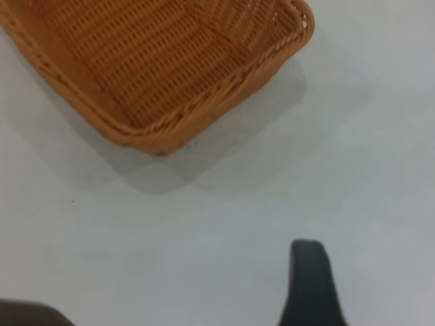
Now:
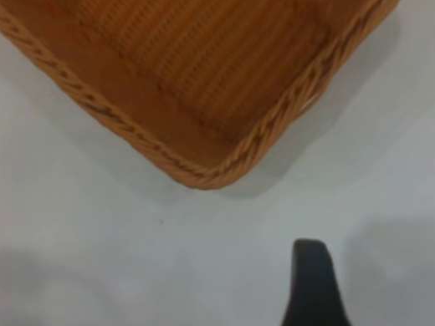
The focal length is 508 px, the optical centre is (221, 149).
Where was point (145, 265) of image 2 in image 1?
[49, 236]
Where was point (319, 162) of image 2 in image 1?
[226, 175]
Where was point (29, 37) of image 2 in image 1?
[7, 9]
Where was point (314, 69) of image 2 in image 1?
[234, 75]
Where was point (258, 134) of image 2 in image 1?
[181, 113]
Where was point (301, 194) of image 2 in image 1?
[205, 197]
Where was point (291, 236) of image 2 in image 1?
[190, 230]
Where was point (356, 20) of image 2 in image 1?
[272, 49]
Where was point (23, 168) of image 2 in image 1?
out of view
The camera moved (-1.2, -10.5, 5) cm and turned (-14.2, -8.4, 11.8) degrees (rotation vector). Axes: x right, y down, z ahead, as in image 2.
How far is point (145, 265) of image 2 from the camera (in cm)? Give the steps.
In image 1: (49, 236)
Lens distortion: small
With the camera's turn undone = (49, 236) rotated by (14.2, 8.4, -11.8) degrees = (138, 133)
Shift in y = 133 - 265 = -132 px
Pixels from centre = 133 - 149 = -16 px
Depth = (focal length * move down - pixels from centre * move ahead) / shift = (508 * (-10.5) - (-16) * 5) / (-132) = (-5334 - (-80)) / (-132) = -5254 / (-132) = 39.8 cm
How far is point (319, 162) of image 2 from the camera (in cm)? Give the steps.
In image 1: (226, 175)
Lens distortion: small
With the camera's turn undone = (226, 175) rotated by (14.2, 8.4, -11.8) degrees = (294, 38)
Shift in y = 38 - 162 = -124 px
Pixels from centre = 38 - 149 = -111 px
Depth = (focal length * move down - pixels from centre * move ahead) / shift = (508 * (-10.5) - (-111) * 5) / (-124) = (-5334 - (-555)) / (-124) = -4779 / (-124) = 38.5 cm
